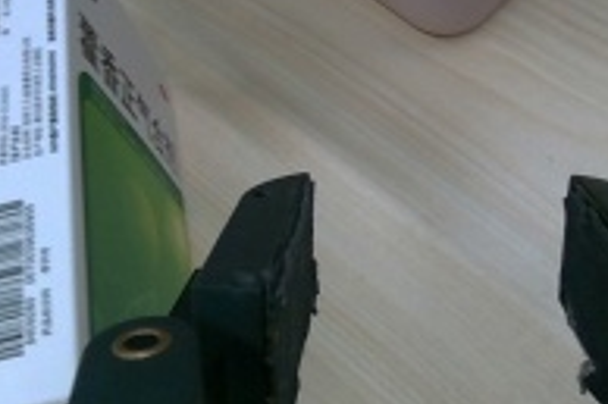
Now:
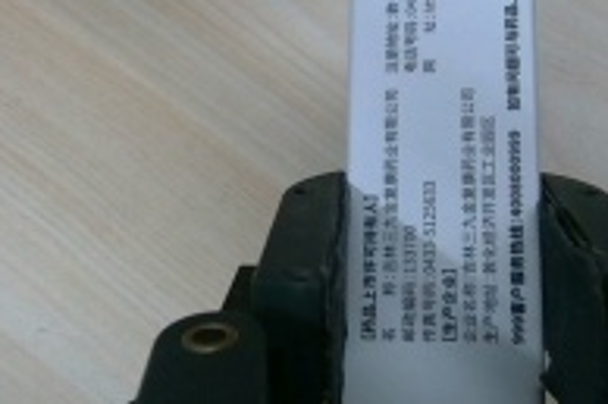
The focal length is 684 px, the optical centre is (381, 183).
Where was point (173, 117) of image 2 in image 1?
[500, 302]
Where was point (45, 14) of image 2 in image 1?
[385, 203]
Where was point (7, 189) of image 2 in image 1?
[350, 355]
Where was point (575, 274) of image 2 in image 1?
on the gripper
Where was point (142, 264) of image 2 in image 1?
out of view
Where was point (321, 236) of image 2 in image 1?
on the gripper
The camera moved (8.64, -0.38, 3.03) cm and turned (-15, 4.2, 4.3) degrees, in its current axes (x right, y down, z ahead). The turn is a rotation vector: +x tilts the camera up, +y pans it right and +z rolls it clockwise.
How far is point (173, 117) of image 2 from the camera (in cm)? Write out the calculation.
In image 1: (500, 302)
Lens distortion: small
With the camera's turn undone = (500, 302) rotated by (15, -4.2, -4.3) degrees = (450, 114)
Disparity in x = 450 - 173 = 277 px
Pixels from centre = 450 - 381 = 69 px
Depth = (focal length * move right - pixels from centre * move ahead) / disparity = (684 * 8.64 - 69 * 3.03) / 277 = (5909.76 - 209.07) / 277 = 5700.69 / 277 = 20.6 cm
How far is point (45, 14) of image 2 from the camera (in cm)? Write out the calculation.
In image 1: (385, 203)
Lens distortion: small
With the camera's turn undone = (385, 203) rotated by (15, -4.2, -4.3) degrees = (329, 22)
Disparity in x = 329 - 45 = 284 px
Pixels from centre = 329 - 381 = -52 px
Depth = (focal length * move right - pixels from centre * move ahead) / disparity = (684 * 8.64 - (-52) * 3.03) / 284 = (5909.76 - (-157.56)) / 284 = 6067.32 / 284 = 21.4 cm
